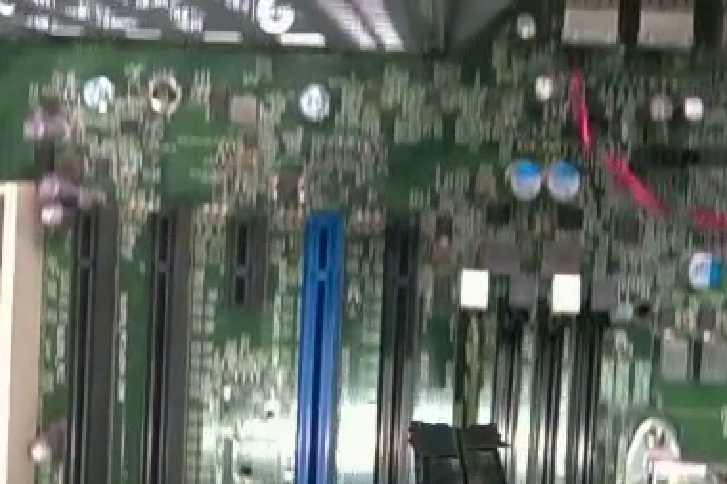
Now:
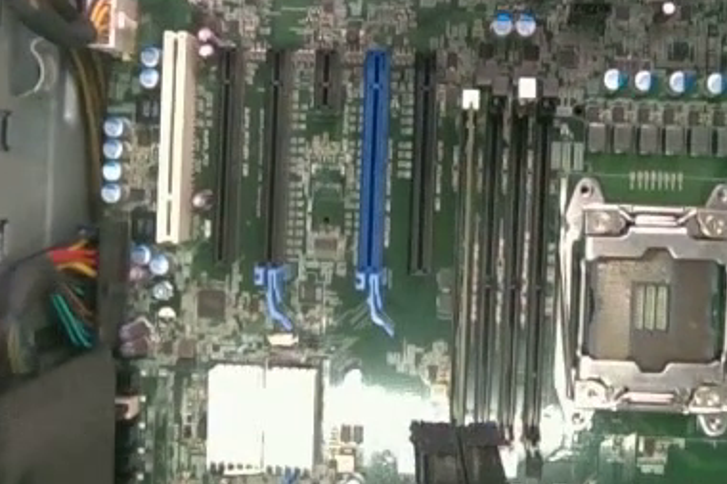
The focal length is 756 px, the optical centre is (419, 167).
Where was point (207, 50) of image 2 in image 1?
[54, 213]
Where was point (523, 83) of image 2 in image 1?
[558, 283]
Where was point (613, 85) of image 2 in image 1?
[701, 279]
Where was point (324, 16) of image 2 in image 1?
[243, 153]
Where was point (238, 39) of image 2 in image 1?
[109, 187]
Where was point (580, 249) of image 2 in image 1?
out of view
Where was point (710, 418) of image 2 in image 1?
out of view
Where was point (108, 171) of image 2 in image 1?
out of view
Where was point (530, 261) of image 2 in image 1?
out of view
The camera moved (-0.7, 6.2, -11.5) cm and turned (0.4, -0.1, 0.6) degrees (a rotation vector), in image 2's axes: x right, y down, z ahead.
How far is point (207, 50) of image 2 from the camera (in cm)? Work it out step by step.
In image 1: (54, 213)
Lens distortion: small
With the camera's turn undone = (54, 213) rotated by (-0.4, 0.1, -0.6) degrees = (56, 222)
Shift in y = 222 - 50 = 172 px
Pixels from centre = 222 - 167 = 55 px
Depth = (focal length × move down - pixels from centre × move ahead) / shift = (756 × 6.2 - 55 × (-11.5)) / 172 = (4687.2 - (-632.5)) / 172 = 5319.7 / 172 = 30.9 cm
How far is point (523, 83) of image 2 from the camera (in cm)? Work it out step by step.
In image 1: (558, 283)
Lens distortion: small
With the camera's turn undone = (558, 283) rotated by (-0.4, 0.1, -0.6) degrees = (561, 287)
Shift in y = 287 - 83 = 204 px
Pixels from centre = 287 - 167 = 120 px
Depth = (focal length × move down - pixels from centre × move ahead) / shift = (756 × 6.2 - 120 × (-11.5)) / 204 = (4687.2 - (-1380)) / 204 = 6067.2 / 204 = 29.7 cm
